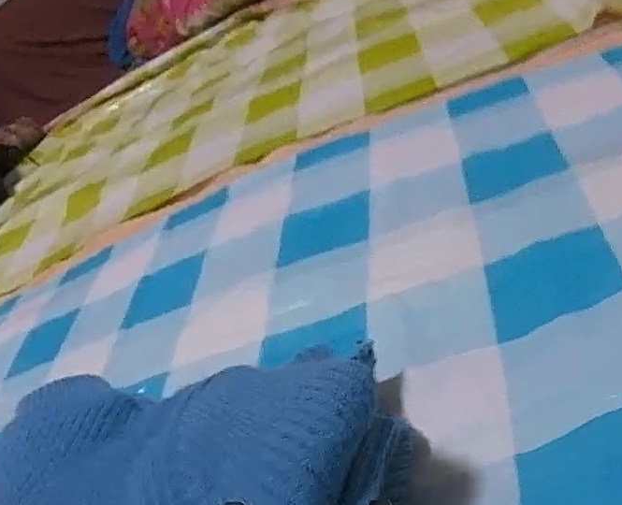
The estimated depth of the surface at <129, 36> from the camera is 1904mm.
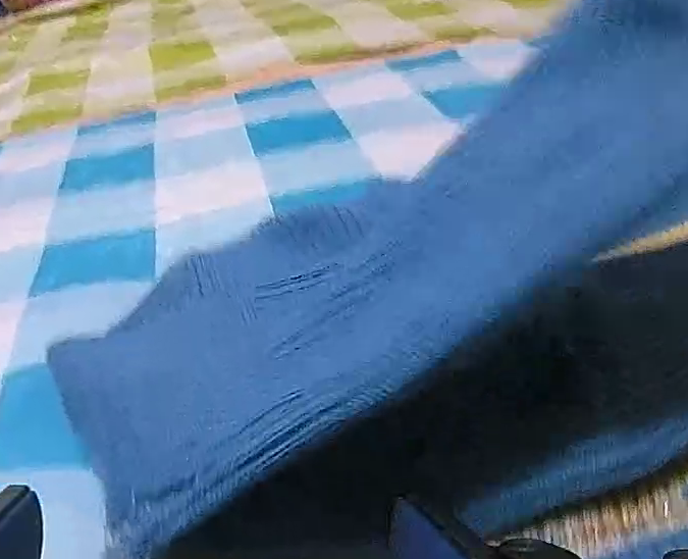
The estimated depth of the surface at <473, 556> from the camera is 105mm.
